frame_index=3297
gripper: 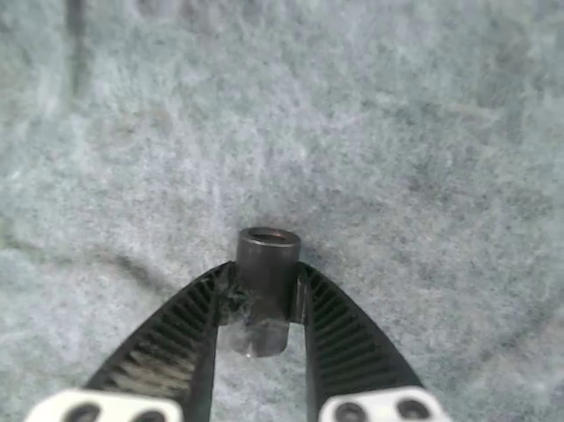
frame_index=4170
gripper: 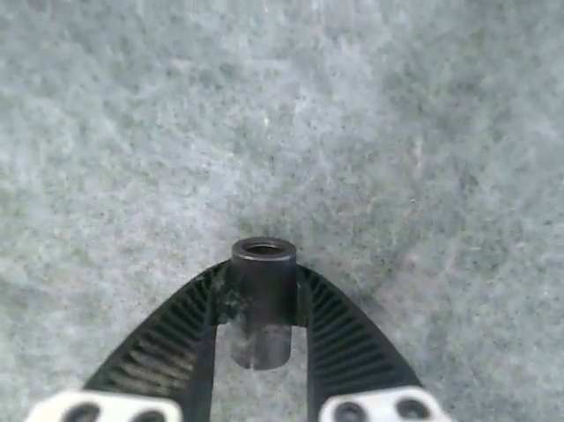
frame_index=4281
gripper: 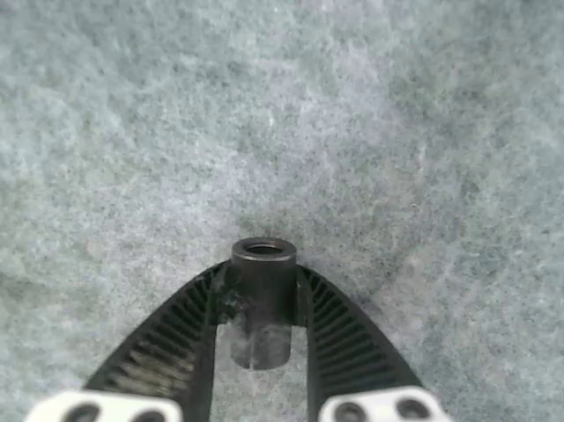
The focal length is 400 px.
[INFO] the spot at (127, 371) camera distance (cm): 8.2
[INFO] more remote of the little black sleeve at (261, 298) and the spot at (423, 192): spot at (423, 192)
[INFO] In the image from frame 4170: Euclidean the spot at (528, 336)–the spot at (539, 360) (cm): 1.1
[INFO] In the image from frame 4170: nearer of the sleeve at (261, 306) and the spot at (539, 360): sleeve at (261, 306)
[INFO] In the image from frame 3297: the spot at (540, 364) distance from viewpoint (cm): 13.9
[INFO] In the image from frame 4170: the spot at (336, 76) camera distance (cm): 12.2
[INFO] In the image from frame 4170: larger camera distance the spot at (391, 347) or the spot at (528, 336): spot at (528, 336)
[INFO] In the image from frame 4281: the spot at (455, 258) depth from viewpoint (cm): 13.5
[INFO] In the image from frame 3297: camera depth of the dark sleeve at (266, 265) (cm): 11.2
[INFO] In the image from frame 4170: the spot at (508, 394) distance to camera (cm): 14.5
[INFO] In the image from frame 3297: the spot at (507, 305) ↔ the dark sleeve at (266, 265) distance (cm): 8.4
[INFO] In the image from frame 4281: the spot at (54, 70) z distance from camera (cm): 11.6
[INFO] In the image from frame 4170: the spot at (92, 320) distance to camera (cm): 13.0
